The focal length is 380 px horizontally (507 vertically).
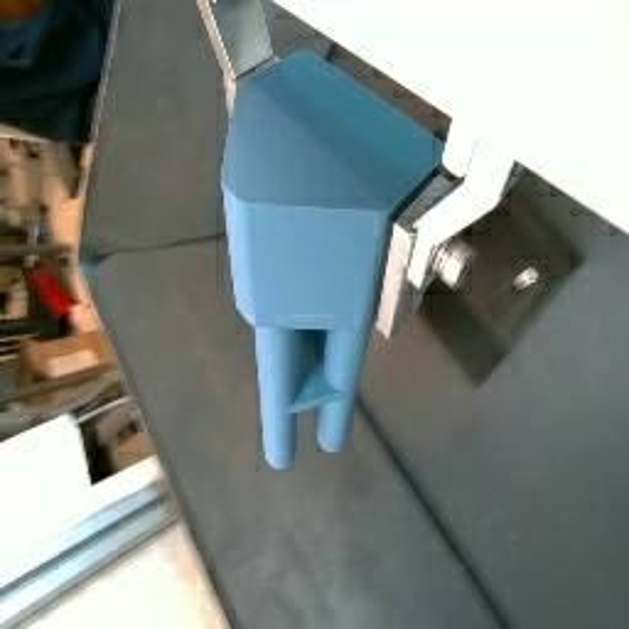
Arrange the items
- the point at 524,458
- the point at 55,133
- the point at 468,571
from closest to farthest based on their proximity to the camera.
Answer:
the point at 524,458 → the point at 468,571 → the point at 55,133

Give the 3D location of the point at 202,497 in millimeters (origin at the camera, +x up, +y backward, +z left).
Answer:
(-150, -417, 114)

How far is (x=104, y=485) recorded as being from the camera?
1.482 ft

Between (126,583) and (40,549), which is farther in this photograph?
(126,583)

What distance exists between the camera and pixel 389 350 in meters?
0.406

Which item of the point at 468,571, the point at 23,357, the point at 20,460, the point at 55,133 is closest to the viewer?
the point at 468,571

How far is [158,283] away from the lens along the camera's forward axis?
0.509 m

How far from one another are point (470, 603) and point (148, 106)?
0.523 metres

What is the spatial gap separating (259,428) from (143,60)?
0.334 metres

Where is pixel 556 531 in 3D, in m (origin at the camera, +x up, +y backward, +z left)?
(-0.140, -0.326, -0.214)

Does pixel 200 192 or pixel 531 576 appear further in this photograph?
pixel 200 192

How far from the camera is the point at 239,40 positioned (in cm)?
12.5

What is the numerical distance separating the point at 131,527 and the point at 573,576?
17.34 inches

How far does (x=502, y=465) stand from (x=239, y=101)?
339 mm

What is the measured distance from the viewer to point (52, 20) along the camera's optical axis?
2.052 ft

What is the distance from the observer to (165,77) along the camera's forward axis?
429 mm

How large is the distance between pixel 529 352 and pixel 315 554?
0.816 feet

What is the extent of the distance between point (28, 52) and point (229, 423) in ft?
1.905

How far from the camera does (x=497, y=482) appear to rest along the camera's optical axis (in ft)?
1.157

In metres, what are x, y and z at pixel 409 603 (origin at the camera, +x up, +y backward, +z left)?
(-0.209, -0.366, -0.098)

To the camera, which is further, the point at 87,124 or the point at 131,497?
the point at 87,124

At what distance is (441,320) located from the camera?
34.0cm

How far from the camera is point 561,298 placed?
307 mm
